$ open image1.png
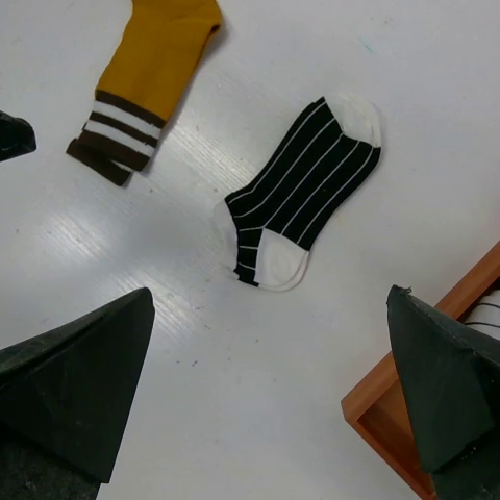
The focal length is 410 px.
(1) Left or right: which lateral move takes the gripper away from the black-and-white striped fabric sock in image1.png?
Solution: Left.
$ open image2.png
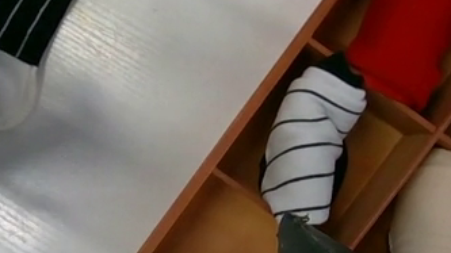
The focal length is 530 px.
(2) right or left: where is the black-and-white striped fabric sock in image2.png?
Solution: Right.
